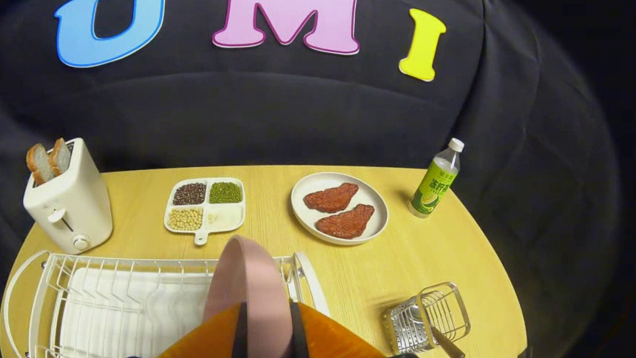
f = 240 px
### I wonder if the white toaster at (70, 203) is further away from the camera than the spot at (215, 41).
1: No 2: Yes
1: No

### Need depth of the green bottle at (436, 180) from the camera.
1: 142.7 cm 2: 46.3 cm 3: 81.3 cm
2: 46.3 cm

### What's the camera's distance to the spot at (244, 201)?
1: 44.2 cm 2: 192.2 cm 3: 21.2 cm 4: 92.1 cm
1: 44.2 cm

### How much distance separates the camera from the spot at (183, 252)?
1: 47.5 cm 2: 32.9 cm 3: 22.7 cm 4: 68.6 cm
2: 32.9 cm

### Which object lies further away from the lens, the spot at (178, 274) or the spot at (384, 63)?
1: the spot at (384, 63) 2: the spot at (178, 274)
1: the spot at (384, 63)

### Hey, which is nearer the camera, the spot at (274, 73) or the spot at (339, 99)?
1: the spot at (274, 73) 2: the spot at (339, 99)
1: the spot at (274, 73)

